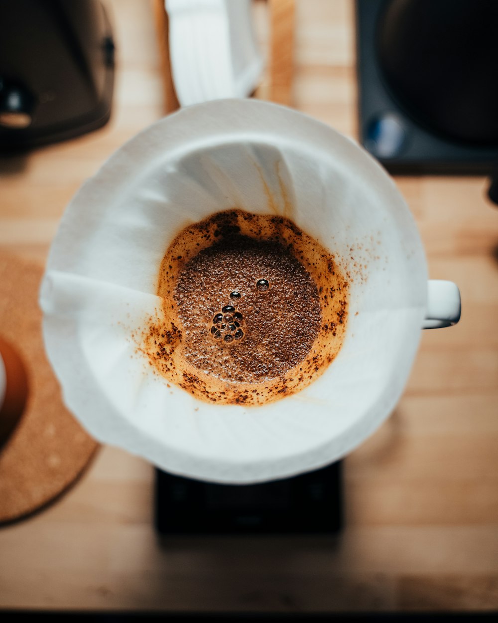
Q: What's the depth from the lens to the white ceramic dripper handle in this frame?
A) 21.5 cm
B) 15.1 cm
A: A
